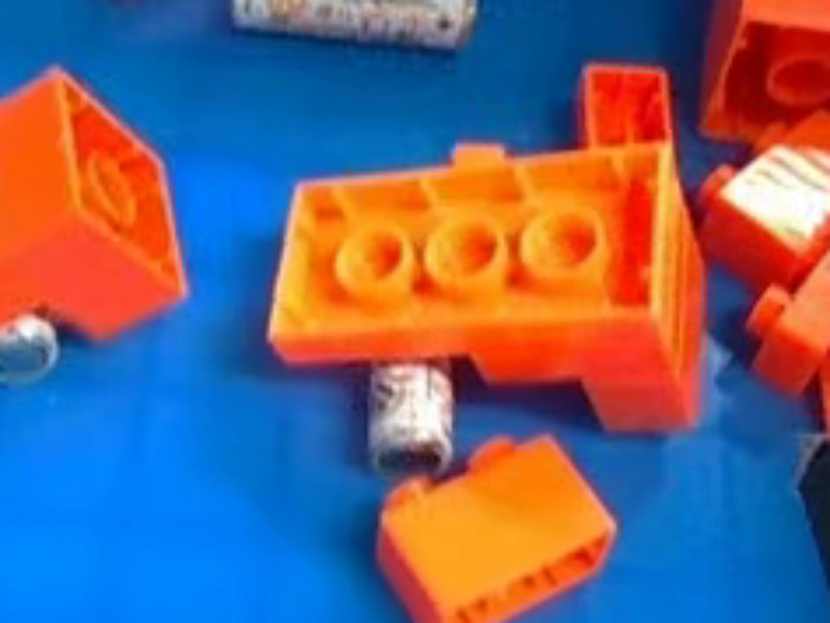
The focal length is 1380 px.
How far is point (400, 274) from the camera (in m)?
0.21
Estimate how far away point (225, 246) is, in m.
0.24
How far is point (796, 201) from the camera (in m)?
0.23
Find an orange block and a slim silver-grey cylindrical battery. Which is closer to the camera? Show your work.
Orange block: at (492, 540), depth ≈ 19.8 cm
Slim silver-grey cylindrical battery: at (344, 5), depth ≈ 25.8 cm
Compare the depths: 19.8 < 25.8
Answer: orange block
